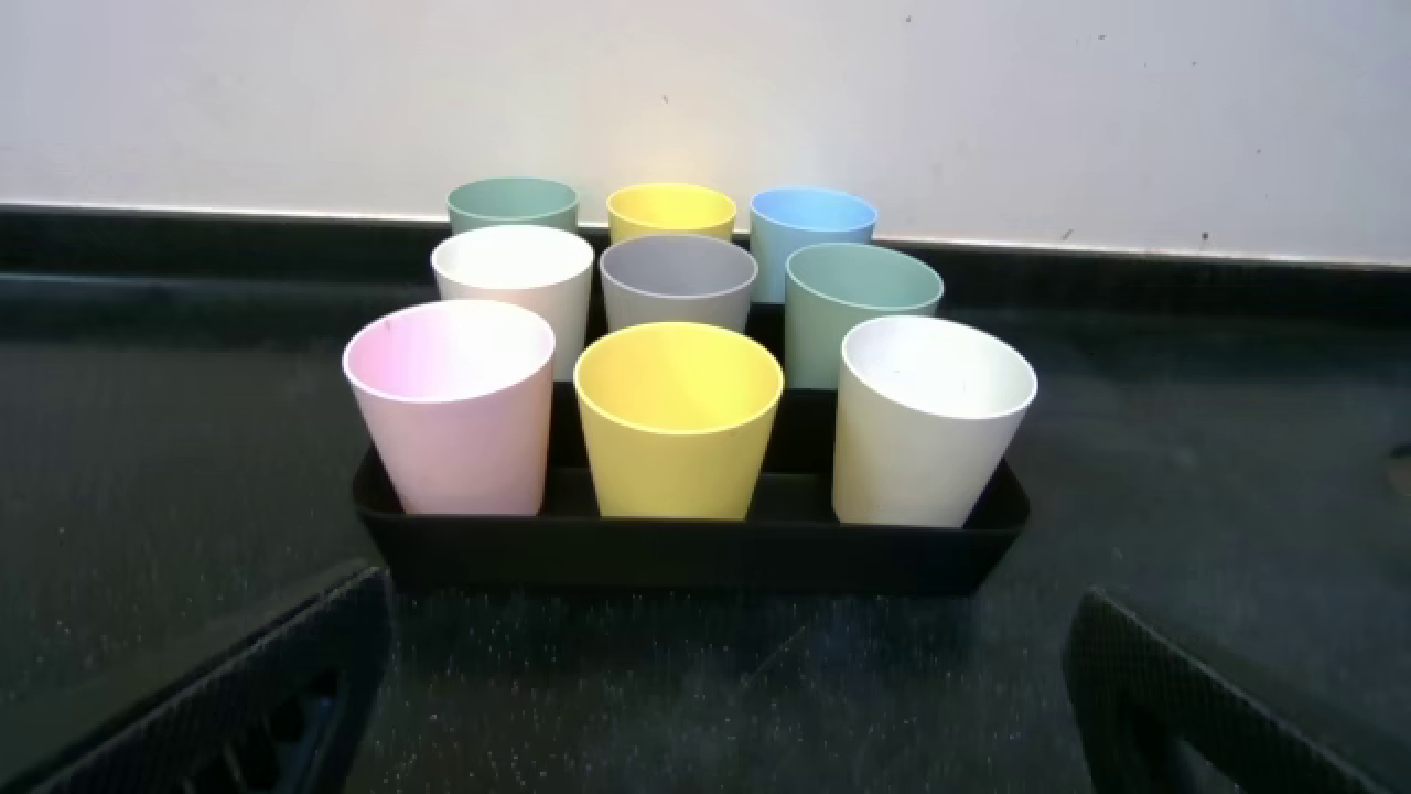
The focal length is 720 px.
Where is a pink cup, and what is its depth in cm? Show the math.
Location: (448, 362)
Opposite edges: (449, 301), (449, 512)
Apparent span = 512 - 301 = 211 px
Actual span ≈ 8.2 cm
Depth = focal length * actual span / apparent span = 720 * 8.2 / 211 = 28.0 cm
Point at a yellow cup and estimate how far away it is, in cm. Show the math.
Location: (677, 382)
Opposite edges: (677, 323), (677, 517)
Apparent span = 517 - 323 = 194 px
Actual span ≈ 7.7 cm
Depth = focal length * actual span / apparent span = 720 * 7.7 / 194 = 28.6 cm
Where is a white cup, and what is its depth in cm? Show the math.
Location: (938, 384)
Opposite edges: (927, 526), (943, 321)
Apparent span = sqrt((943 - 927)^2 + (526 - 321)^2) = 206 px
Actual span ≈ 8.4 cm
Depth = focal length * actual span / apparent span = 720 * 8.4 / 206 = 29.4 cm
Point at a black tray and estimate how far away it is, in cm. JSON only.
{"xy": [785, 550], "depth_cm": 26.5}
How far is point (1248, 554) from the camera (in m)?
0.32
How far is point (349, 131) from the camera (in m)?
0.44
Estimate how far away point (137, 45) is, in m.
0.42
